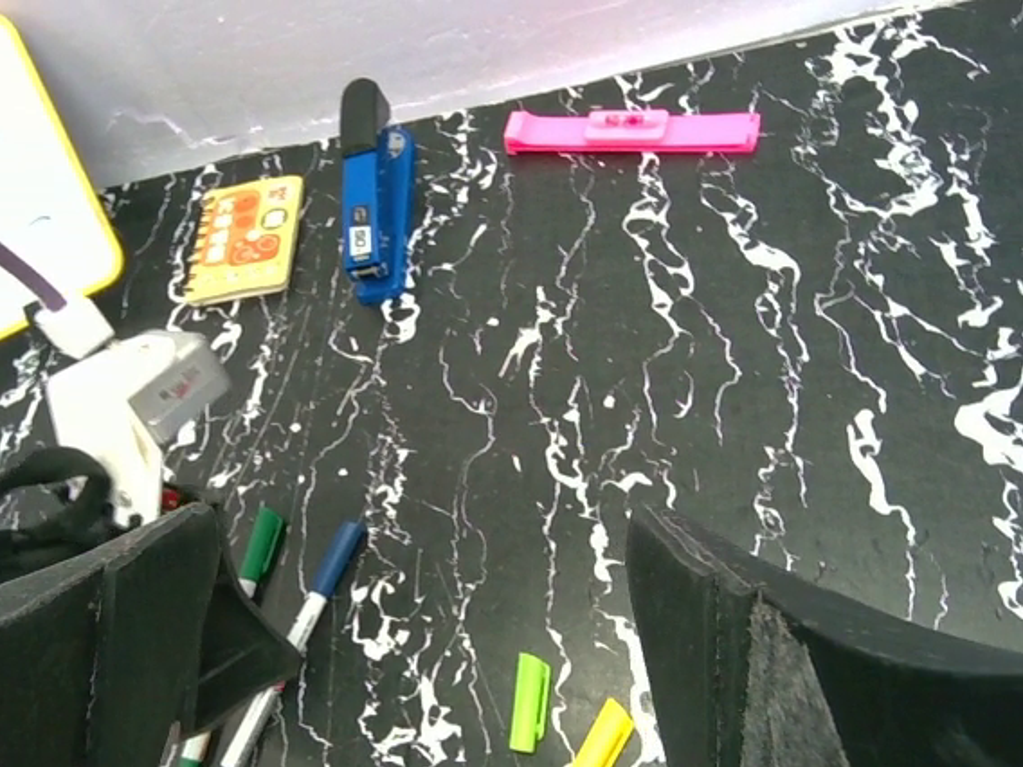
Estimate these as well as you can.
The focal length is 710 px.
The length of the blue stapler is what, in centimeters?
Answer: 14.7 centimeters.
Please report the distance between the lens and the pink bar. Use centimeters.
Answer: 44.9 centimeters.
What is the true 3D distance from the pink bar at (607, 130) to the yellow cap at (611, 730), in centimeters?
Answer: 35.4 centimeters.
